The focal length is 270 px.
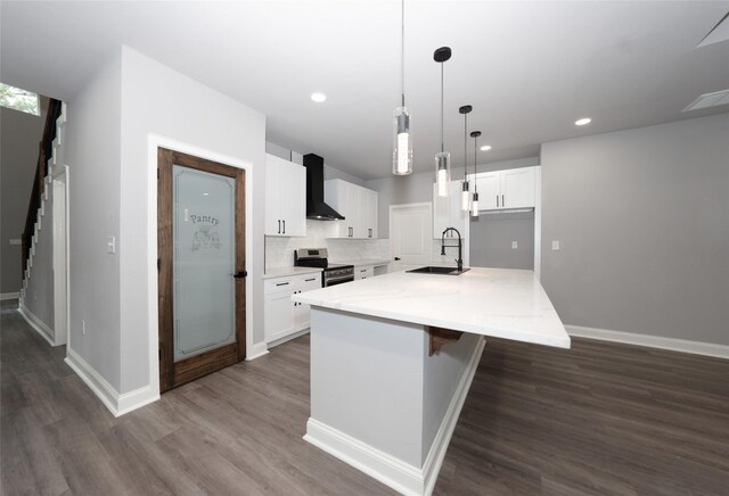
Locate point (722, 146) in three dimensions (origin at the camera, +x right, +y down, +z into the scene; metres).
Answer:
(4.03, -1.15, 3.02)

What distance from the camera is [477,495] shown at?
4.44ft

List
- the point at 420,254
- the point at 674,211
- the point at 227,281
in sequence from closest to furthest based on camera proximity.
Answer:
the point at 227,281
the point at 674,211
the point at 420,254

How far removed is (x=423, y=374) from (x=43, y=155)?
5.32 m

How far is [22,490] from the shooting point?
4.45 ft

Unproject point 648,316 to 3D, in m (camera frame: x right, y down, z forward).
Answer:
(3.52, 0.85, 3.32)

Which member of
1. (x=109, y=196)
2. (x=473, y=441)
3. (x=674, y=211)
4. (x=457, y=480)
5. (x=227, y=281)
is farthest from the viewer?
(x=674, y=211)

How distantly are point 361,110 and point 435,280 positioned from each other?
6.48 feet

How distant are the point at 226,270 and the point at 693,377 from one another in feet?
15.1

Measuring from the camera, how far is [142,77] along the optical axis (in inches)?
80.6

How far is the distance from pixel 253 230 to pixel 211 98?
1279 millimetres

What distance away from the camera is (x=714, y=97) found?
8.63 feet

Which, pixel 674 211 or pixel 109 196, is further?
pixel 674 211

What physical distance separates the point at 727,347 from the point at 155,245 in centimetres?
588

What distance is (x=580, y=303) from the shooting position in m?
3.65

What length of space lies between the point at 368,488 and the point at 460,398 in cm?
102

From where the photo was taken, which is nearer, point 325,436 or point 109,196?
point 325,436

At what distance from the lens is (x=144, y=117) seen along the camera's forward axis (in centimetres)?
206

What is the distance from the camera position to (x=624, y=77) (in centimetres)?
234

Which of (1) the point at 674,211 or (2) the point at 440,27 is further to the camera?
(1) the point at 674,211

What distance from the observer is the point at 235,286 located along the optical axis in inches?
108

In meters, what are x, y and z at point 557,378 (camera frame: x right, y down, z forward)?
(1.83, 1.23, 2.54)

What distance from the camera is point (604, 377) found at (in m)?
2.55
